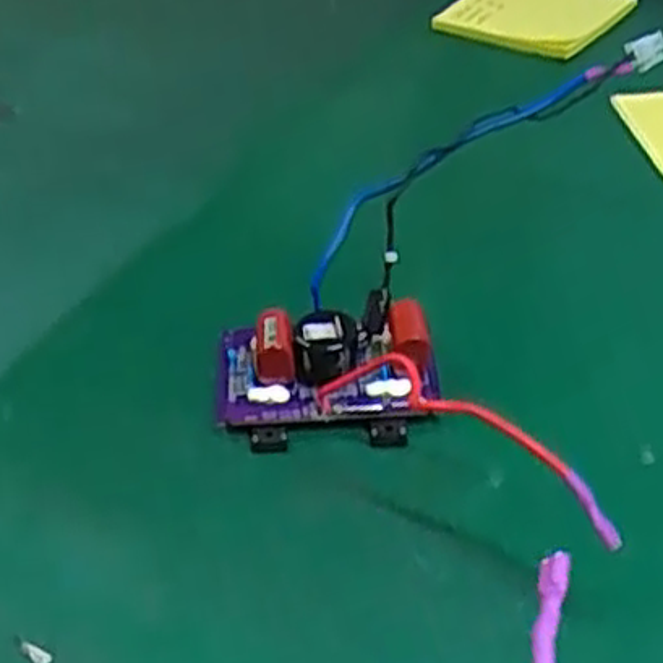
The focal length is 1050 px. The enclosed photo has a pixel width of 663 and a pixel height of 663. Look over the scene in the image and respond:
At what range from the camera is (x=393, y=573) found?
0.403 m

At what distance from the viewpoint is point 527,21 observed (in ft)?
2.565

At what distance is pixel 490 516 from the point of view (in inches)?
16.62

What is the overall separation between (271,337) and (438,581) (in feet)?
0.435

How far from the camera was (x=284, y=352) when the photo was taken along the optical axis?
0.461m

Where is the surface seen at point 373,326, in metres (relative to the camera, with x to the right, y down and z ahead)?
(0.019, -0.002, 0.480)

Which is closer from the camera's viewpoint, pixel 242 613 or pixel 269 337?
pixel 242 613

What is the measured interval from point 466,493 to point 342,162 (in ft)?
1.012

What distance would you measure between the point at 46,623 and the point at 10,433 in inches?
4.13

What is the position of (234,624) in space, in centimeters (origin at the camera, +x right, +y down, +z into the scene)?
(-3.6, 10.8, 38.3)

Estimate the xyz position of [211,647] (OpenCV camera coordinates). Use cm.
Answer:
(-4.3, 11.4, 37.5)

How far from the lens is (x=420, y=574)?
403 millimetres

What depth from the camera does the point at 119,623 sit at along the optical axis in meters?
0.385

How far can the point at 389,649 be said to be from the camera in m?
0.379

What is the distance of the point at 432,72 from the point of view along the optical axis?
2.395 feet

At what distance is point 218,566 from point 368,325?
0.442 feet

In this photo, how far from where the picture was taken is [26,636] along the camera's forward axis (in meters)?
0.382

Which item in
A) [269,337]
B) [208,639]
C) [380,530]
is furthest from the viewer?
[269,337]

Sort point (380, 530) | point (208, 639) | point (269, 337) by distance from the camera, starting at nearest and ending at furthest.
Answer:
point (208, 639) → point (380, 530) → point (269, 337)

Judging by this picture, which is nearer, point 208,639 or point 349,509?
point 208,639

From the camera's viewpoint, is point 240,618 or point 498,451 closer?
point 240,618

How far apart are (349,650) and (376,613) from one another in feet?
0.060

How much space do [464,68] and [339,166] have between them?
0.429 ft
